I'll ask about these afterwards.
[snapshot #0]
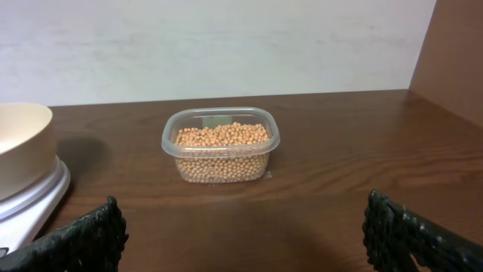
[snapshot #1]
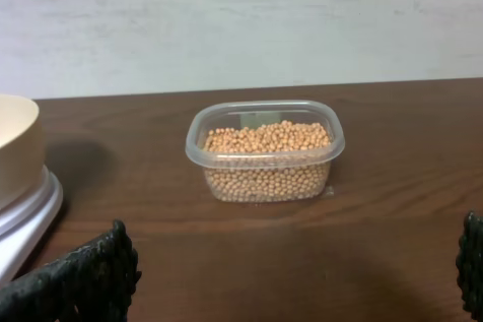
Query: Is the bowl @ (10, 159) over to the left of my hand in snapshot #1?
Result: yes
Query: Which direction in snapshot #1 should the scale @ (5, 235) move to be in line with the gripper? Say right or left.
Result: right
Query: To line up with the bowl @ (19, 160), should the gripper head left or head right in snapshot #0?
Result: left
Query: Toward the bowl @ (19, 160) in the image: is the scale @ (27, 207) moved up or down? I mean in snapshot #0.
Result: up
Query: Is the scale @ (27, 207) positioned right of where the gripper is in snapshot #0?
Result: no
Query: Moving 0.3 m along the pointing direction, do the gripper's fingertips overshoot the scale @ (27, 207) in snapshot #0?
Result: yes
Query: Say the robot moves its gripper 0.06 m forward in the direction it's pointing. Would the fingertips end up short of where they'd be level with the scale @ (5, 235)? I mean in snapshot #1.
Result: yes
